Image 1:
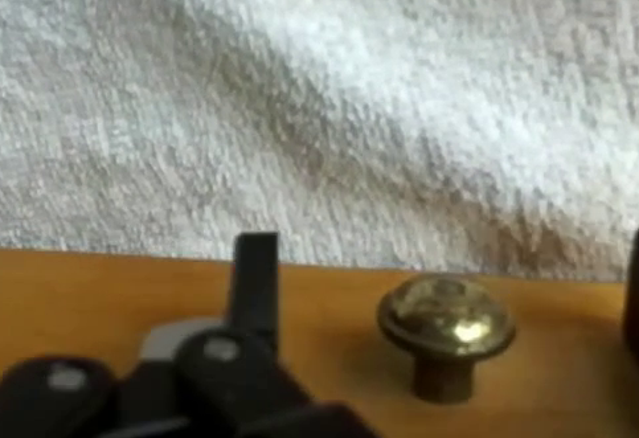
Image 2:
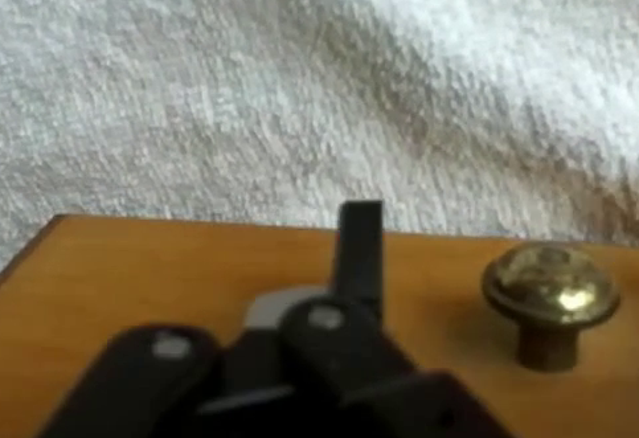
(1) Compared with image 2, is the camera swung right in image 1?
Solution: Yes
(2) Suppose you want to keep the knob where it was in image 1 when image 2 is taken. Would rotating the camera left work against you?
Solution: Yes
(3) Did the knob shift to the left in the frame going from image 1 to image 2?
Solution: No
